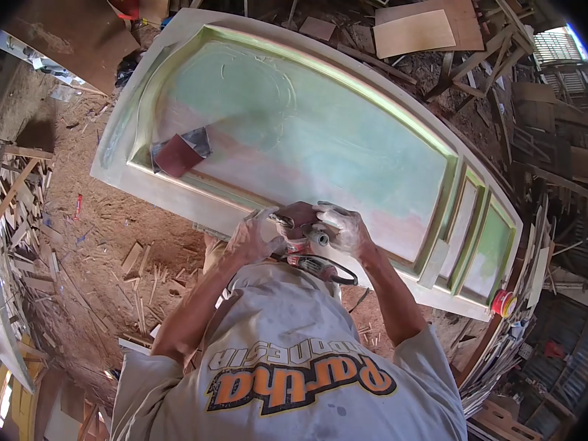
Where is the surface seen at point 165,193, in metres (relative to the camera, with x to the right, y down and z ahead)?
(-0.383, -0.084, 0.599)

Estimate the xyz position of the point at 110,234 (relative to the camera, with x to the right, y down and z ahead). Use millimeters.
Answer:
(-1308, 83, 1216)

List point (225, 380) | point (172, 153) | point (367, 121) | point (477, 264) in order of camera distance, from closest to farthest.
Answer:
point (225, 380), point (172, 153), point (367, 121), point (477, 264)

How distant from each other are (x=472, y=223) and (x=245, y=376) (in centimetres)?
115.5

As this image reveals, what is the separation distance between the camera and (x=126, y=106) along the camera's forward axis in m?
0.53

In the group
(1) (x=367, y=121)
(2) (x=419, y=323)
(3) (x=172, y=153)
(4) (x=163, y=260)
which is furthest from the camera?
(4) (x=163, y=260)

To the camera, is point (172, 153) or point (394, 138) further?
point (394, 138)

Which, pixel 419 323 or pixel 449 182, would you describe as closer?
pixel 419 323

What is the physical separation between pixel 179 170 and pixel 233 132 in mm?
196

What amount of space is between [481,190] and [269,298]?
113.0cm

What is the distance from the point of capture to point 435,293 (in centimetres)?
84.3

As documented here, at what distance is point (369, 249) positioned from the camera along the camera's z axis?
47.8cm

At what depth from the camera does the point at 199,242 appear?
4.533 ft

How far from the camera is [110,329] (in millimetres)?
1267

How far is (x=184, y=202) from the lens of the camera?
614mm

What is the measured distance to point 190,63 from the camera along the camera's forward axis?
1.849ft

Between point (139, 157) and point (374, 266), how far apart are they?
2.434 ft

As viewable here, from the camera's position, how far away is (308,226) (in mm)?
529

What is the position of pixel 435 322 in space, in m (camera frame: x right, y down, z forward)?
(1.500, 1.053, 1.860)

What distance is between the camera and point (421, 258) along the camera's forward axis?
81.7 centimetres

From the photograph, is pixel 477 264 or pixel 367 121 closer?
pixel 367 121

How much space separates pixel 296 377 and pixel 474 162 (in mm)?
1163

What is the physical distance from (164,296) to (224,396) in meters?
1.50
